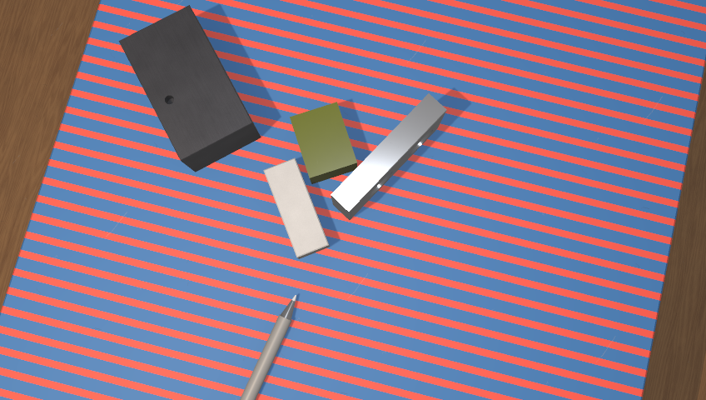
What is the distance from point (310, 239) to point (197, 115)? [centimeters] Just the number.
14
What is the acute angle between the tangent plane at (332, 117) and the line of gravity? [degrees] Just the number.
90
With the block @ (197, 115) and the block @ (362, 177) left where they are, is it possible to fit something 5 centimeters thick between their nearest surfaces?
Yes
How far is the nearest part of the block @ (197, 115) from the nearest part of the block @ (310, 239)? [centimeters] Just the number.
3
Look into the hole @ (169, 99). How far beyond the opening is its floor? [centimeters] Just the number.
1
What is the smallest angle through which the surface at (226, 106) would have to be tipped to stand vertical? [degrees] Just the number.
90
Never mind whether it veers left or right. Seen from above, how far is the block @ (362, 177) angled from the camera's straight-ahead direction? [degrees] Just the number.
44
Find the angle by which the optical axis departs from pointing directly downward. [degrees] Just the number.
8
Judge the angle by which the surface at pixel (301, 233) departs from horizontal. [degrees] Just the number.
0
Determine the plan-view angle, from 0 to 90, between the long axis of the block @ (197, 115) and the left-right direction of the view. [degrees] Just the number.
61
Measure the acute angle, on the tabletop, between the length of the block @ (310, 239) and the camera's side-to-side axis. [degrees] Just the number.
68
